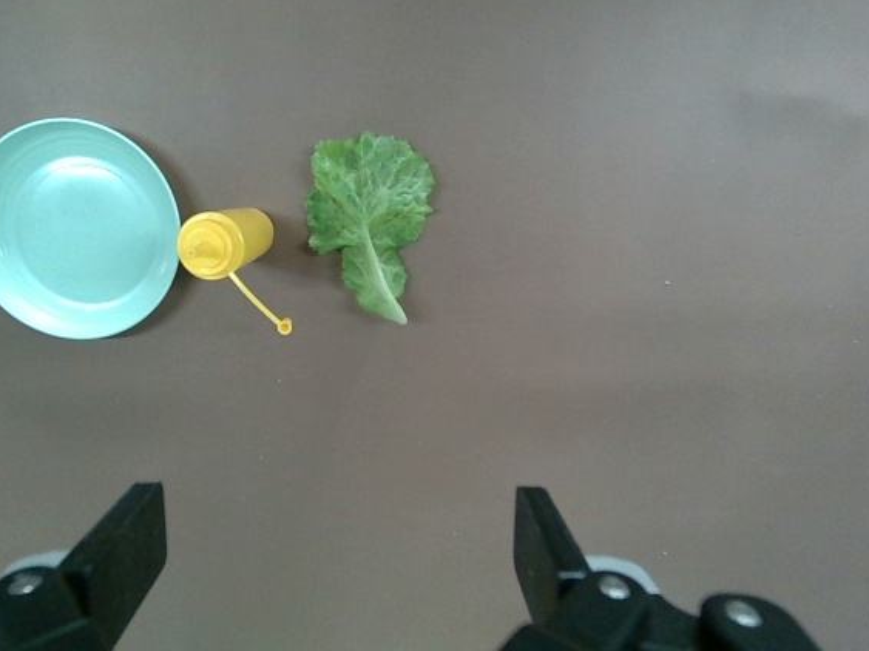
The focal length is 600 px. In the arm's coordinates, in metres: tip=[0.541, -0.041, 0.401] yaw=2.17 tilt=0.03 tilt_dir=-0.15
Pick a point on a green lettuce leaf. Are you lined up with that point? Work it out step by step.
Green lettuce leaf: pixel (369, 207)
Where the gripper would land: (377, 293)
Offset right in the image ≈ -0.006 m
Offset up in the image ≈ 0.076 m
Image right, in the arm's axes = (cos(yaw), sin(yaw)) = (cos(2.17), sin(2.17)) = (-0.564, 0.826)
Image up, in the arm's axes = (-sin(yaw), cos(yaw)) = (-0.826, -0.564)
Move = offset right × image right + offset up × image up = -0.006 × (-0.564, 0.826) + 0.076 × (-0.826, -0.564) = (-0.059, -0.048) m
Target = tip + move = (0.541, -0.041) + (-0.059, -0.048) = (0.482, -0.089) m
Length of the move = √((-0.059)² + (-0.048)²) = 0.076 m
Lined up (within 0.02 m)? 0.076 ≥ 0.02, so no
